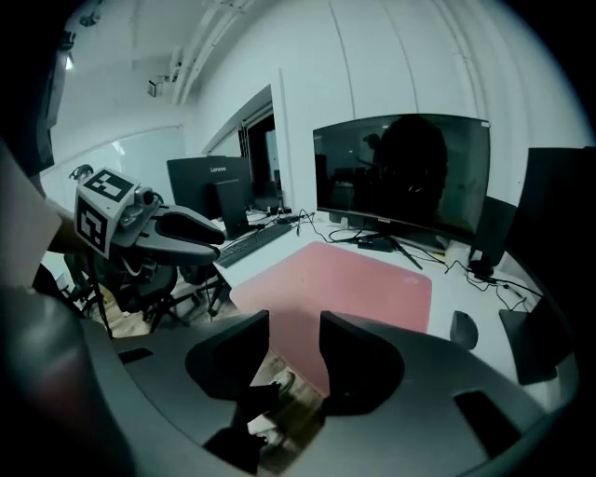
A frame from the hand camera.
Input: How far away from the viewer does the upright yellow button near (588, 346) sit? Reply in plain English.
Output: I'd need a view that shows the upright yellow button, and this one doesn't.
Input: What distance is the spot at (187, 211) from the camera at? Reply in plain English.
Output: From where the picture was taken, the spot at (187, 211) is about 18.3 centimetres away.
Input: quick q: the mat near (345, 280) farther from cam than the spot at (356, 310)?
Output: yes
